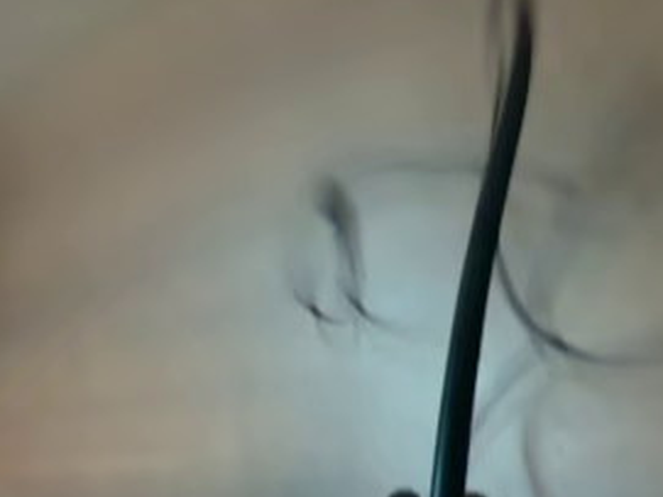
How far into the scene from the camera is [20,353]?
2.418 feet

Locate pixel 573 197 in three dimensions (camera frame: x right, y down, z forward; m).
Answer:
(0.121, -0.026, 0.383)

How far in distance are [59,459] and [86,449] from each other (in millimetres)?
38

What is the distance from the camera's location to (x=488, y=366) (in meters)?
0.399

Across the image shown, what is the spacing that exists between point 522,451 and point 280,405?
0.567 feet

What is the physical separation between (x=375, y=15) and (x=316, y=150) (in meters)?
0.095

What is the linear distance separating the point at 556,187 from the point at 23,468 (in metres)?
0.517

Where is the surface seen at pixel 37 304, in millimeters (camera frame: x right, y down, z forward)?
(-251, 49, 732)

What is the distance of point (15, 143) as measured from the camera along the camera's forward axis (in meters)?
0.833

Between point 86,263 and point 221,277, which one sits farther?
point 86,263

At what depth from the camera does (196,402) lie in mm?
554

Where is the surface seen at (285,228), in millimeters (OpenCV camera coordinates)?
(-28, -13, 529)

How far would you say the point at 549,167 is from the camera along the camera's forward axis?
39.7 cm

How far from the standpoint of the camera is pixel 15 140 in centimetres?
83.5

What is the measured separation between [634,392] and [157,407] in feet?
1.164

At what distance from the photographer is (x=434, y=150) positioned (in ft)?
1.485

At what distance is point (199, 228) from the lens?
23.37 inches

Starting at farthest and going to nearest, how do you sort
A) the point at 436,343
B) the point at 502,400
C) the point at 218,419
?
the point at 218,419 → the point at 436,343 → the point at 502,400

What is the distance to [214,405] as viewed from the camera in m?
0.541

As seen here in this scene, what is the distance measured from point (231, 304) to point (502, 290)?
0.215 metres

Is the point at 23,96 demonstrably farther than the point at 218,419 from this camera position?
Yes

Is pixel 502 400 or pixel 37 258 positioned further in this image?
pixel 37 258

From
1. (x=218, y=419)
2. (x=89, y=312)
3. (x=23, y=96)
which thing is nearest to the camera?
(x=218, y=419)
